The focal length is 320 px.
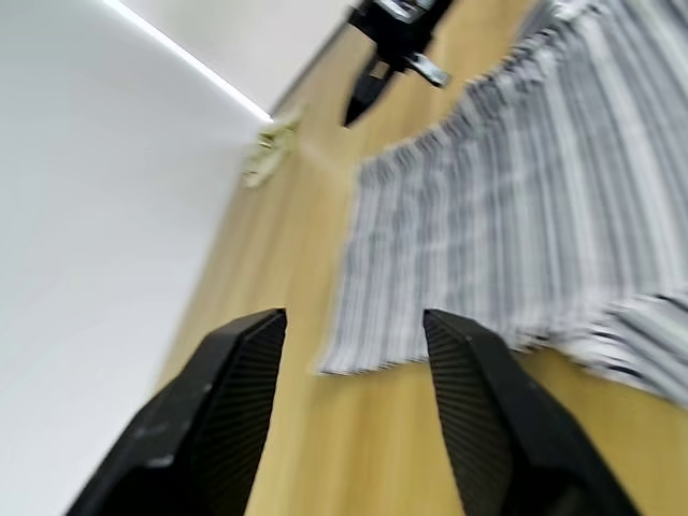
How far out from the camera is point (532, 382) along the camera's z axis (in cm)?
6.2

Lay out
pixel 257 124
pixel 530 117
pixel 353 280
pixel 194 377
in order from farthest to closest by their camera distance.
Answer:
pixel 257 124 → pixel 353 280 → pixel 530 117 → pixel 194 377

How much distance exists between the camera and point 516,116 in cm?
30.4

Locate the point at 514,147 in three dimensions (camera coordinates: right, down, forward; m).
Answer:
(0.147, -0.120, 0.293)

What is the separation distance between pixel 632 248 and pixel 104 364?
2.720 feet

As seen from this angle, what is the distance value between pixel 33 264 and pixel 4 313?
0.101 metres

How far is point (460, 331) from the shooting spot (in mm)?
76

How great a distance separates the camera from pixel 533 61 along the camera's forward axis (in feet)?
1.033

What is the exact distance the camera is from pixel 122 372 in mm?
673

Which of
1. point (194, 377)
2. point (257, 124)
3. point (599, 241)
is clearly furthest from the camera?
point (257, 124)

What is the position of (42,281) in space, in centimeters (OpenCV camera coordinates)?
(-58.7, -0.2, 61.8)

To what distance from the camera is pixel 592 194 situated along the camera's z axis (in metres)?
0.230

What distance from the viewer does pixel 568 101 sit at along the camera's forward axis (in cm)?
27.2

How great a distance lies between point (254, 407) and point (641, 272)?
0.746ft

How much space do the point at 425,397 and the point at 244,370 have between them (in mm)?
220

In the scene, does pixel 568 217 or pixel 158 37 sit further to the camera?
pixel 158 37

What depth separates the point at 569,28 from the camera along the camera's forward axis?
299 millimetres

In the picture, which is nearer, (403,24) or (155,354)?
(403,24)

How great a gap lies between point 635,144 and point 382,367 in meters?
0.255

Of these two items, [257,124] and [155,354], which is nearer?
[155,354]

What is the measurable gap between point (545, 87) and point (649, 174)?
0.137 meters

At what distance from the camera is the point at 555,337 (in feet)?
0.687

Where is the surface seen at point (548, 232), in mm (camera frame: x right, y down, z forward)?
(147, -36, 241)
